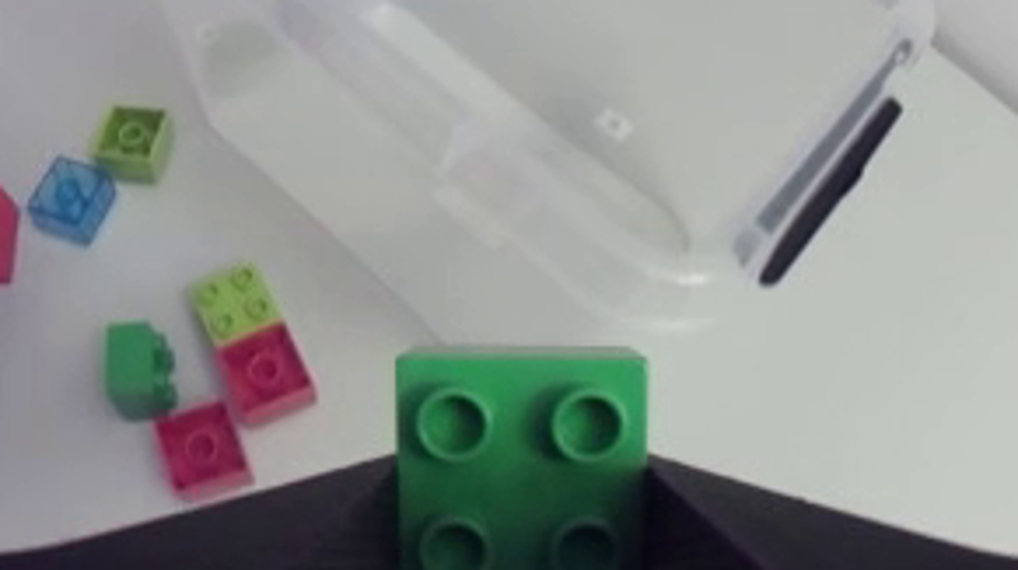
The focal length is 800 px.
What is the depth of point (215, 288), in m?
0.32
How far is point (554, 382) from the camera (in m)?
0.10
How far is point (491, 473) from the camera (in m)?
0.10
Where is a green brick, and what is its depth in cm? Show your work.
Position in the image: (526, 477)
Edges: (397, 470), (645, 470)
Size in pixels = 645 - 397 = 248 px
Physical size: about 3.1 cm
Distance = focal length * physical size / size in pixels = 800 * 3.1 / 248 = 10.0 cm
